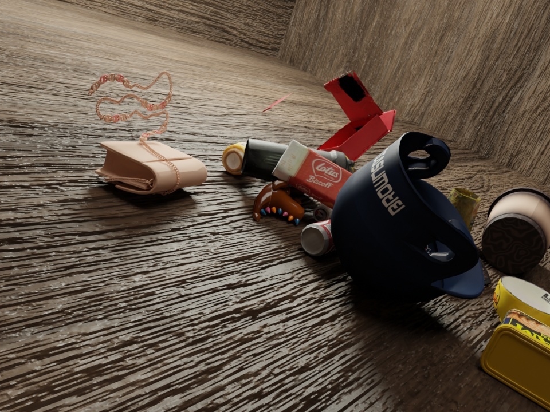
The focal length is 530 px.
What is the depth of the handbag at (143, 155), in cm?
82.0
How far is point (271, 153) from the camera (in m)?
0.985
